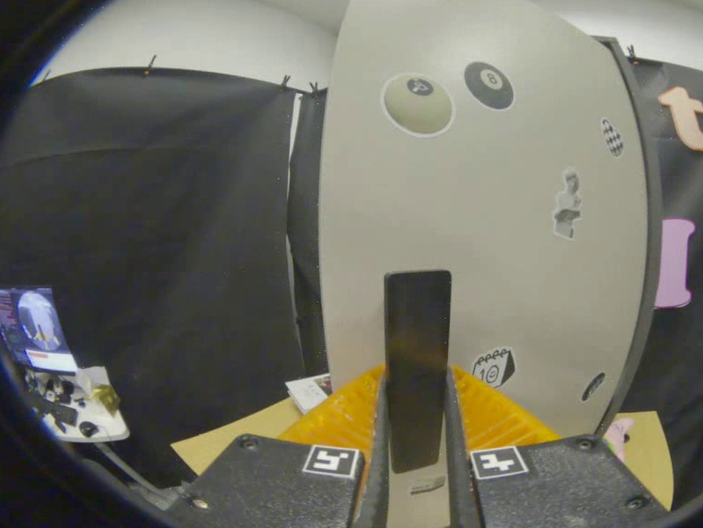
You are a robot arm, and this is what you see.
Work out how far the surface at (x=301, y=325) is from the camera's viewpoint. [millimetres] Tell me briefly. The surface at (x=301, y=325) appears at a camera distance of 1266 millimetres.
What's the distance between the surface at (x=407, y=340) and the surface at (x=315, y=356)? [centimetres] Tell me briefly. The distance separating the surface at (x=407, y=340) and the surface at (x=315, y=356) is roughly 122.2 centimetres.
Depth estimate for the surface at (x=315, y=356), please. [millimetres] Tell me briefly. From where the picture was taken, the surface at (x=315, y=356) is about 1256 millimetres away.
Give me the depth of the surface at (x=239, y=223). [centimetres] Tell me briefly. The depth of the surface at (x=239, y=223) is 105.2 centimetres.
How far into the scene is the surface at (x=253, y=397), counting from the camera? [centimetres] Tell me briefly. Looking through the camera, the surface at (x=253, y=397) is about 107.8 centimetres away.
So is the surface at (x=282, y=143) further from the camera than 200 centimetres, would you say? no
